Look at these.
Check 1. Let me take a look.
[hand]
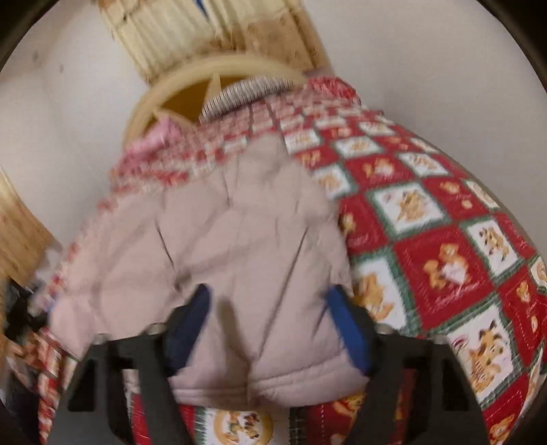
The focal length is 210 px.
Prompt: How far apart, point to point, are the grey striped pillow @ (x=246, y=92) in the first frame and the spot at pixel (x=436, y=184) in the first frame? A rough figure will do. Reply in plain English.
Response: The 3D distance between the grey striped pillow @ (x=246, y=92) in the first frame and the spot at pixel (x=436, y=184) in the first frame comes to 51 inches.

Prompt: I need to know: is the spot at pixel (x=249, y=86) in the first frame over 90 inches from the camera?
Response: no

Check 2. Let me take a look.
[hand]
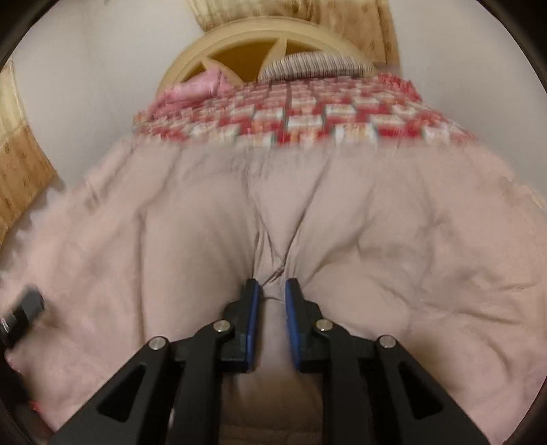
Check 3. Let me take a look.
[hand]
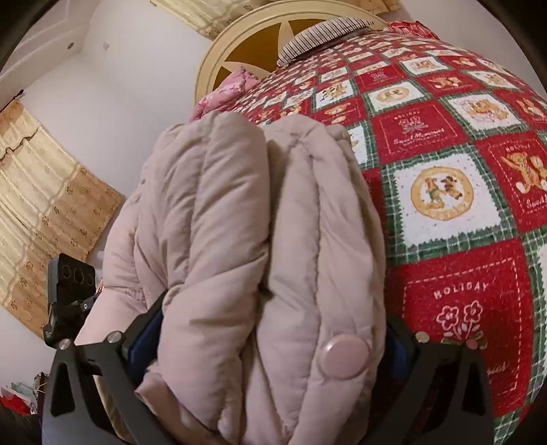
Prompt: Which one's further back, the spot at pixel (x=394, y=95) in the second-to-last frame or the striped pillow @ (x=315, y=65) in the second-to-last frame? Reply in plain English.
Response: Depth comparison of the spot at pixel (x=394, y=95) in the second-to-last frame and the striped pillow @ (x=315, y=65) in the second-to-last frame: the farther is the striped pillow @ (x=315, y=65) in the second-to-last frame.

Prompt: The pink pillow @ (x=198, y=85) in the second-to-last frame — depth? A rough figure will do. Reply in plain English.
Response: In camera coordinates, the pink pillow @ (x=198, y=85) in the second-to-last frame has a depth of 38 inches.

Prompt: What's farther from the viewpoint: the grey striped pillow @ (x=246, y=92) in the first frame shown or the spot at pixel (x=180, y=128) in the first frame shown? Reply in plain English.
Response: Between the grey striped pillow @ (x=246, y=92) in the first frame shown and the spot at pixel (x=180, y=128) in the first frame shown, the greater distance from the camera belongs to the spot at pixel (x=180, y=128) in the first frame shown.

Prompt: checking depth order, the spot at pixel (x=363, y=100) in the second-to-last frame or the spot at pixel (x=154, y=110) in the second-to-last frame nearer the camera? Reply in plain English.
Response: Between the spot at pixel (x=363, y=100) in the second-to-last frame and the spot at pixel (x=154, y=110) in the second-to-last frame, the one closer to the camera is the spot at pixel (x=363, y=100) in the second-to-last frame.

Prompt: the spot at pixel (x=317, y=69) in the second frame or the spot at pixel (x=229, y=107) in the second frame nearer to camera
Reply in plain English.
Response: Between the spot at pixel (x=229, y=107) in the second frame and the spot at pixel (x=317, y=69) in the second frame, the nearer to the camera turns out to be the spot at pixel (x=229, y=107) in the second frame.

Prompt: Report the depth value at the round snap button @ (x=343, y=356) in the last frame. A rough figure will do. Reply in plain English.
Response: Looking through the camera, the round snap button @ (x=343, y=356) in the last frame is about 2 inches away.

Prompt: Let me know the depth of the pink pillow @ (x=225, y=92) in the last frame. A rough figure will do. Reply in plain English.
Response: The range from the camera to the pink pillow @ (x=225, y=92) in the last frame is 43 inches.

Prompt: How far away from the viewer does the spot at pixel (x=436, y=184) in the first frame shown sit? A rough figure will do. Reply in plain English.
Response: Relative to the camera, the spot at pixel (x=436, y=184) in the first frame shown sits at a depth of 8 inches.

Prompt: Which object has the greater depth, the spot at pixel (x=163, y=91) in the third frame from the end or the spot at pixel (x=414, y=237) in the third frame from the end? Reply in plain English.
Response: Depth comparison of the spot at pixel (x=163, y=91) in the third frame from the end and the spot at pixel (x=414, y=237) in the third frame from the end: the farther is the spot at pixel (x=163, y=91) in the third frame from the end.

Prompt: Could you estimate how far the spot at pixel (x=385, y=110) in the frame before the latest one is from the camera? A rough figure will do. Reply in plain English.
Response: Looking through the camera, the spot at pixel (x=385, y=110) in the frame before the latest one is about 16 inches away.

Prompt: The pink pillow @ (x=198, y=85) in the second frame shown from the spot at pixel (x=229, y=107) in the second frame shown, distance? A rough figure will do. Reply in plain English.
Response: As the crow flies, the pink pillow @ (x=198, y=85) in the second frame shown to the spot at pixel (x=229, y=107) in the second frame shown is 23 inches.

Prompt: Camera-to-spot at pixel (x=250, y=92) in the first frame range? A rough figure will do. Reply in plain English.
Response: The spot at pixel (x=250, y=92) in the first frame lies at roughly 44 inches from the camera.

